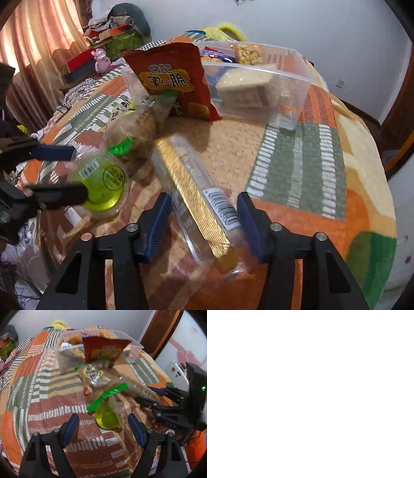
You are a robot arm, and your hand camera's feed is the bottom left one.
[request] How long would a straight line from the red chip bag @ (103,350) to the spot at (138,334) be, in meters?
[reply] 2.339
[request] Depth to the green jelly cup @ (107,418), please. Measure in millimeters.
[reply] 121
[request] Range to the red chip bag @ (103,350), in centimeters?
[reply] 13.7
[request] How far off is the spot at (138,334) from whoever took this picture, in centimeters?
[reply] 159.1
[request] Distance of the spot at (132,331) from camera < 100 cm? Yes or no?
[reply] No
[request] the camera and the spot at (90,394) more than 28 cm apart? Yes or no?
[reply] No
